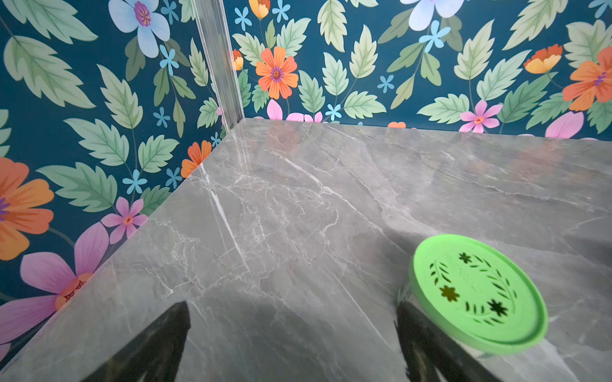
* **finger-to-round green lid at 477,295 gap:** 11.3cm
